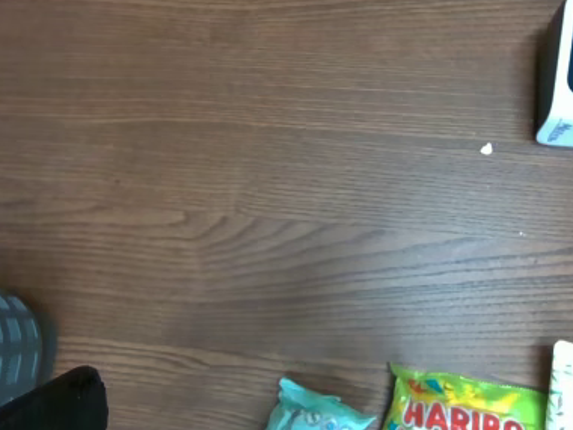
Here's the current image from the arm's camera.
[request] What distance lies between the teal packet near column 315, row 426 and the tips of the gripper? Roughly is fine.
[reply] 33 centimetres
